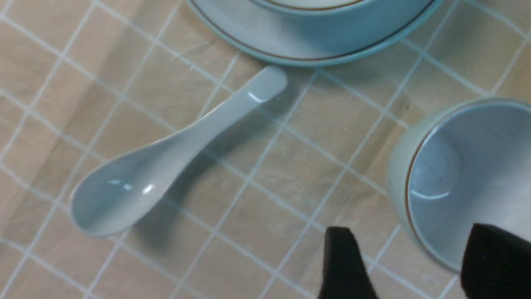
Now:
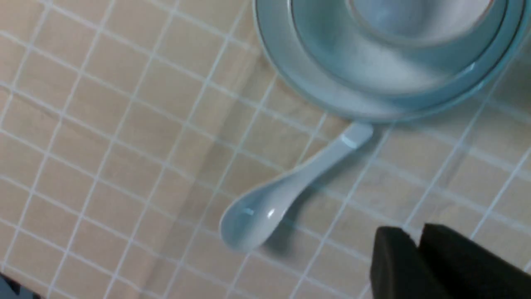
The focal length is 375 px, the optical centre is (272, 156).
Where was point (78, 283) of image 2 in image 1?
out of view
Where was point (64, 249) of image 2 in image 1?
out of view
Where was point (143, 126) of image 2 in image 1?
[6, 59]
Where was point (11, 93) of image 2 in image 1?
out of view
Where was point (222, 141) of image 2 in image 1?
[102, 86]
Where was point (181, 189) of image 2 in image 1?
[46, 144]
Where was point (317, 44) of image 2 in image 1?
out of view
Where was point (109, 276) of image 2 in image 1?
out of view
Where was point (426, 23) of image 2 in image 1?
out of view
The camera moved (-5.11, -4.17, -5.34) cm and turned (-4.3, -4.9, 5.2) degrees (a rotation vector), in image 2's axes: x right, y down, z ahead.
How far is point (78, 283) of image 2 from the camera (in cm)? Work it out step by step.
Match in image 1: out of view, so can't triangulate
Depth: about 33.6 cm
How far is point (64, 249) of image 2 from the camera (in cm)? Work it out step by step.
Match in image 1: out of view, so can't triangulate
Depth: about 33.2 cm
